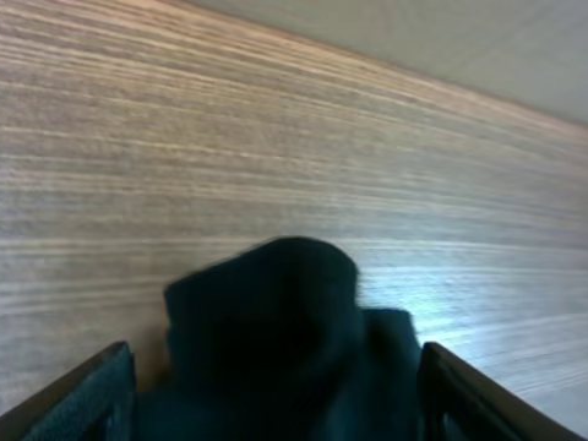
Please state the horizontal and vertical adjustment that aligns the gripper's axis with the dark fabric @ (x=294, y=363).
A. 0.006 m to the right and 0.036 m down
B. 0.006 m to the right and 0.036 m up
A
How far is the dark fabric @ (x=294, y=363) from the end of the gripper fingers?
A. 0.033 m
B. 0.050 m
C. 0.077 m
B
